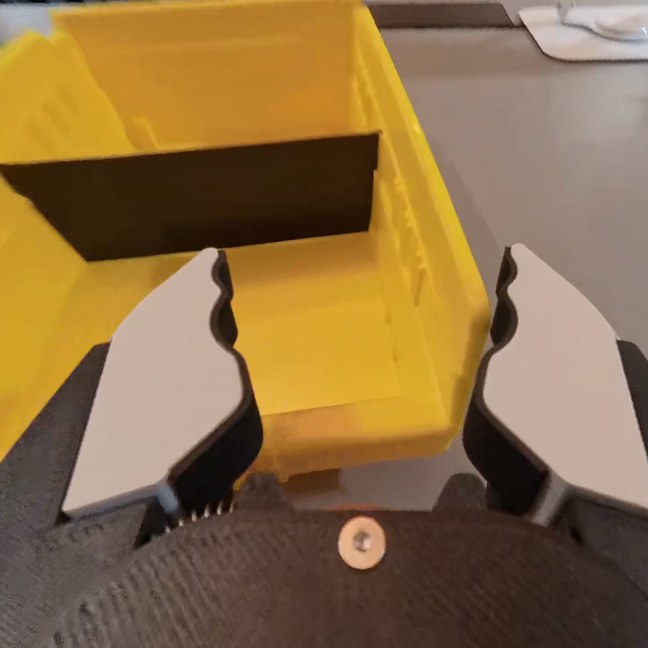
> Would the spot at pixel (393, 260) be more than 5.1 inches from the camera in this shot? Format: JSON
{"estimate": true}
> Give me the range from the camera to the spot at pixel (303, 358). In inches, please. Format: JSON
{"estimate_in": 8.5}
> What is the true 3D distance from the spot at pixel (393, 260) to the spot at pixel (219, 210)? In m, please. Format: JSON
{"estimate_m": 0.111}
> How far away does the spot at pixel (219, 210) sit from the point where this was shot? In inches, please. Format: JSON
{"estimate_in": 9.3}
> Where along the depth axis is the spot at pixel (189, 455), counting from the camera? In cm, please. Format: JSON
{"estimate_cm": 7.0}
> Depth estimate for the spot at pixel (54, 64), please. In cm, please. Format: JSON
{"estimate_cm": 25.5}
